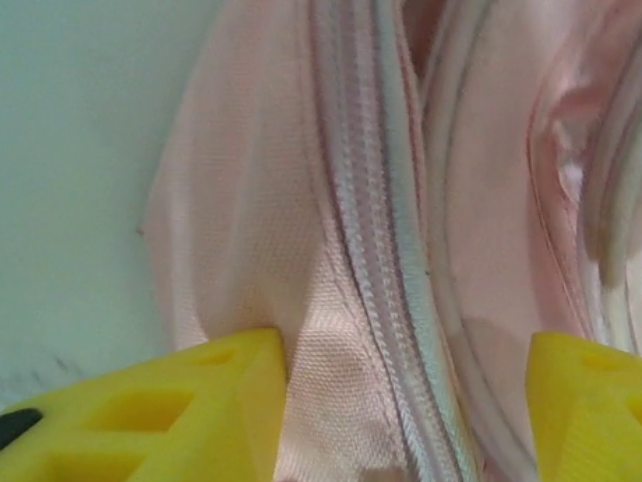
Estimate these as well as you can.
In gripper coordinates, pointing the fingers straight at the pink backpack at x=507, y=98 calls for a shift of 2 cm right and 3 cm up.
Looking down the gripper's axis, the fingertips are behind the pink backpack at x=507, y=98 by 5 cm.
